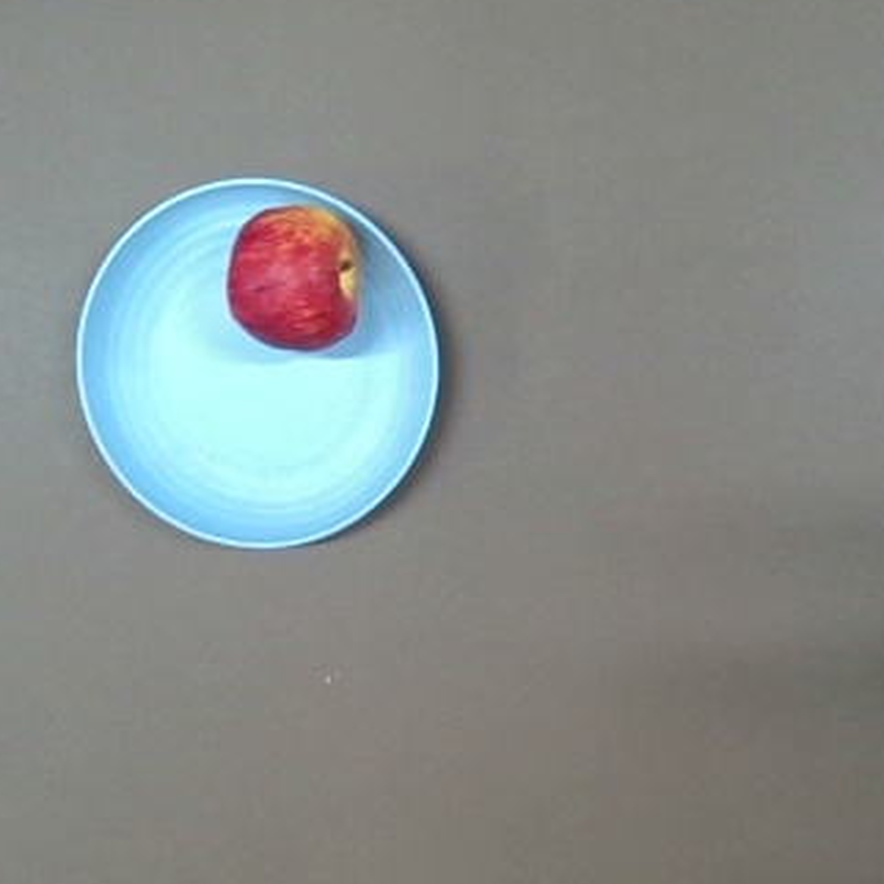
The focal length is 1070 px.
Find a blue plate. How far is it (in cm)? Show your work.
Location: (254, 444)
Edge pixels: (257, 180), (257, 546)
Size in pixels = 546 - 180 = 366 px
Actual size ~ 19.9 cm
Depth = focal length * actual size / size in pixels = 1070 * 19.9 / 366 = 58.2 cm
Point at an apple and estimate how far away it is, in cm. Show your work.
Location: (293, 262)
Edge pixels: (293, 205), (293, 348)
Size in pixels = 348 - 205 = 143 px
Actual size ~ 7.3 cm
Depth = focal length * actual size / size in pixels = 1070 * 7.3 / 143 = 54.6 cm
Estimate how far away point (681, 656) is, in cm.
62.3
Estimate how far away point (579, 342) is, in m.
0.60
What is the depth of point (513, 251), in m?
0.59
